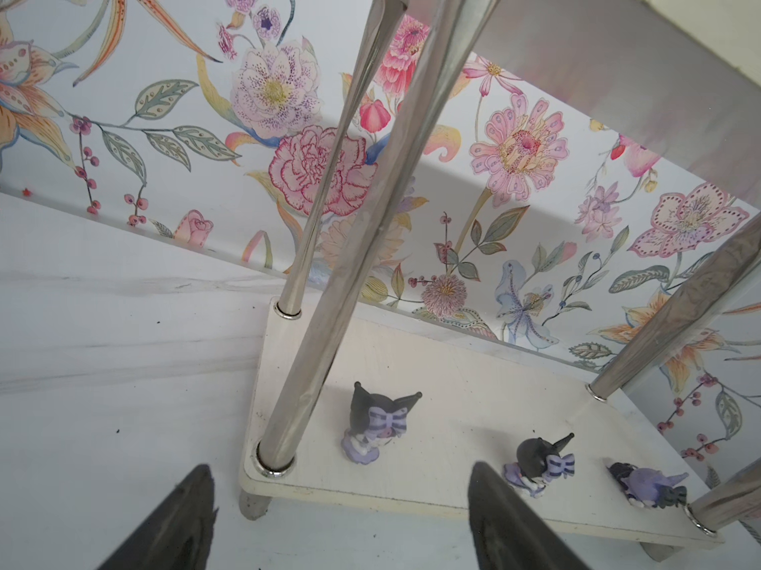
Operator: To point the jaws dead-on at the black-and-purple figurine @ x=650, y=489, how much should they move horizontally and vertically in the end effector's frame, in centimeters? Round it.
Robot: right: 29 cm, down: 21 cm
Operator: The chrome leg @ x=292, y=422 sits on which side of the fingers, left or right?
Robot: left
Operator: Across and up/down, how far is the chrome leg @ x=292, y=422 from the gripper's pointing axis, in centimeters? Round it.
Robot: left: 3 cm, down: 7 cm
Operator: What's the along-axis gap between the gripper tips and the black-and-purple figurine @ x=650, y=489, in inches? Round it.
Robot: about 6 in
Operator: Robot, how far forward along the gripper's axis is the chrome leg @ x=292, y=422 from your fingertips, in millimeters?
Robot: about 89 mm
